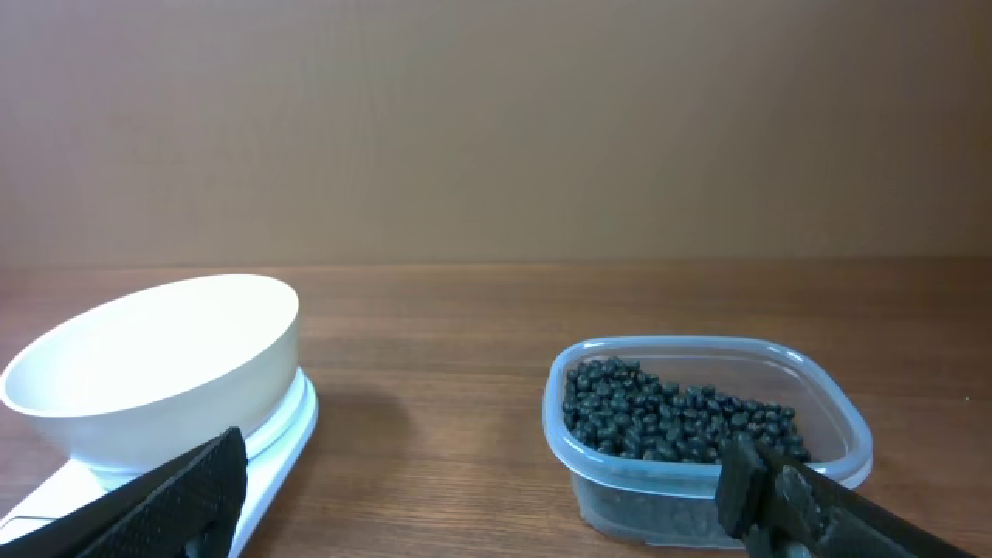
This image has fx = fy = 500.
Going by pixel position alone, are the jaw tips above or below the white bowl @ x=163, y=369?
below
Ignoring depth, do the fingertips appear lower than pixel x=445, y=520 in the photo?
no
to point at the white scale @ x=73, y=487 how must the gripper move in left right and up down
26.5 cm to the left and 18.0 cm down
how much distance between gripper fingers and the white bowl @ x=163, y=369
38.2 cm
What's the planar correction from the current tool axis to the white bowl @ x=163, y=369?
25.2 cm to the left and 15.1 cm down
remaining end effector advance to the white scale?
15.8 cm
